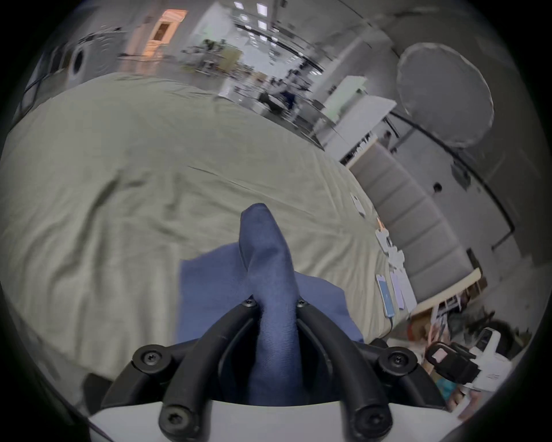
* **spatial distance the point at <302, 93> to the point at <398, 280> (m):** 4.48
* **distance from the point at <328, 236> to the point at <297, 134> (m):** 3.46
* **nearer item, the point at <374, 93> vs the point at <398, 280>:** point at <398, 280>
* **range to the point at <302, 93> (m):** 3.32
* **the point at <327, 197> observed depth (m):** 0.60
